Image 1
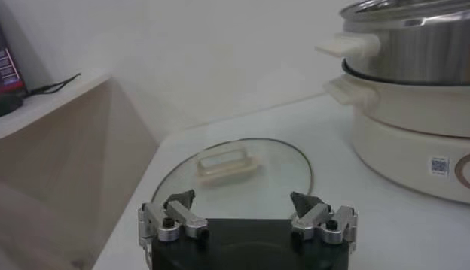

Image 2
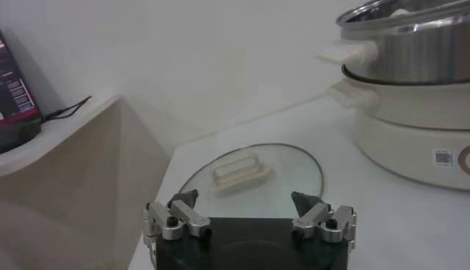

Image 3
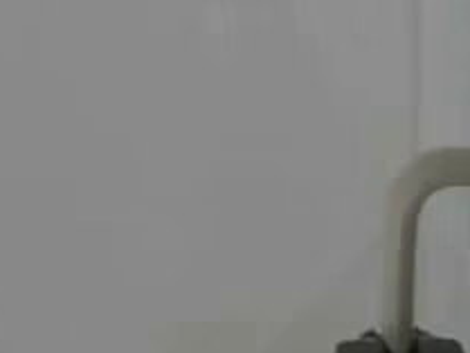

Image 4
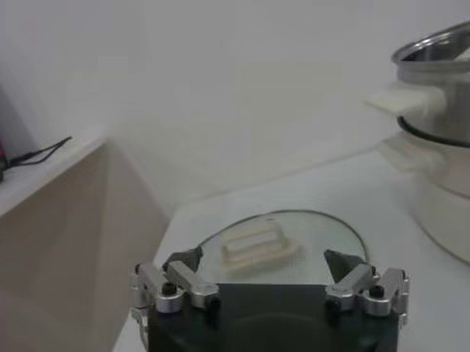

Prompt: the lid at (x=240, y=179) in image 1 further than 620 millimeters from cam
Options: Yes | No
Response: No

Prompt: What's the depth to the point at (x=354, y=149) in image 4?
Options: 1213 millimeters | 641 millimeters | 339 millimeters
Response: 641 millimeters

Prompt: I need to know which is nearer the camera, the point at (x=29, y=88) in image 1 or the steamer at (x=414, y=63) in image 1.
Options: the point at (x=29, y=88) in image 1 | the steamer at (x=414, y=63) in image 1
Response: the steamer at (x=414, y=63) in image 1

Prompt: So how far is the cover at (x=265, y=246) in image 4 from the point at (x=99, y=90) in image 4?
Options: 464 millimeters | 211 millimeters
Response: 464 millimeters

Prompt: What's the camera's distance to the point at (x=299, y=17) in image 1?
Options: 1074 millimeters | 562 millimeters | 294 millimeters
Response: 562 millimeters

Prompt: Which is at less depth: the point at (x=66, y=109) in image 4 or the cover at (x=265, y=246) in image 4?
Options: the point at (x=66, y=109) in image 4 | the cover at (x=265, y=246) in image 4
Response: the cover at (x=265, y=246) in image 4

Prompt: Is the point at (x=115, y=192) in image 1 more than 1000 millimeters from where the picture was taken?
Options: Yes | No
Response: No

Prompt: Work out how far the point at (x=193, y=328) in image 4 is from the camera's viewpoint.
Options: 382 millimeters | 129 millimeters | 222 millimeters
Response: 129 millimeters

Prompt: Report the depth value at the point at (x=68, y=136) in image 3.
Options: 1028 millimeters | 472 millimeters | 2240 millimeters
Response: 472 millimeters

